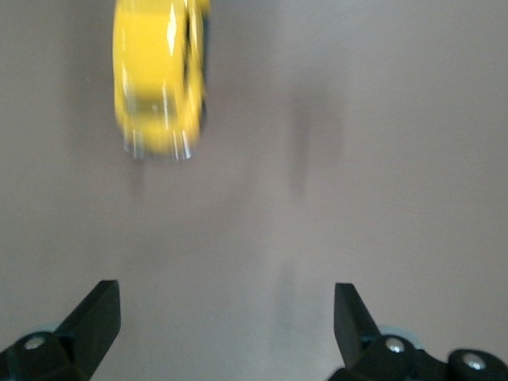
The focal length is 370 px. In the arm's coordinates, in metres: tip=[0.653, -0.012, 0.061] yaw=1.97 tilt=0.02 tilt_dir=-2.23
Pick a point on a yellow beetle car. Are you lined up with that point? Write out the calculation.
Yellow beetle car: pixel (159, 43)
Going straight down, the gripper lands at: (236, 250)
Gap right in the picture ~ -0.029 m
Gap up in the picture ~ 0.110 m
Picture right, in the arm's axes = (cos(yaw), sin(yaw)) = (cos(1.97), sin(1.97)) = (-0.389, 0.921)
Picture up, in the arm's axes = (-sin(yaw), cos(yaw)) = (-0.921, -0.389)
Move = gap right * picture right + gap up * picture up = -0.029 * (-0.389, 0.921) + 0.110 * (-0.921, -0.389) = (-0.090, -0.069) m
Goal = tip + move = (0.653, -0.012) + (-0.090, -0.069) = (0.563, -0.081) m
Distance to move = sqrt((-0.090)**2 + (-0.069)**2) = 0.113 m
Lined up (within 0.02 m)? 0.113 >= 0.02, so no
